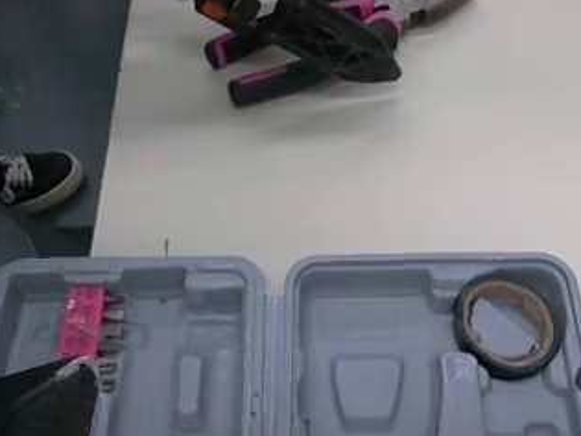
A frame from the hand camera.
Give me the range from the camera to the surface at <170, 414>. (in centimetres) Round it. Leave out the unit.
28
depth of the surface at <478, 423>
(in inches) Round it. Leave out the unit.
10
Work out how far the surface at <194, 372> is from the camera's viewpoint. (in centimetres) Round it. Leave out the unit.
28
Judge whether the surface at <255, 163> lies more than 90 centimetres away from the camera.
no
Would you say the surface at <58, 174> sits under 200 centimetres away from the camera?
yes
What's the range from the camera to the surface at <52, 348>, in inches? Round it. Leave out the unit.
12
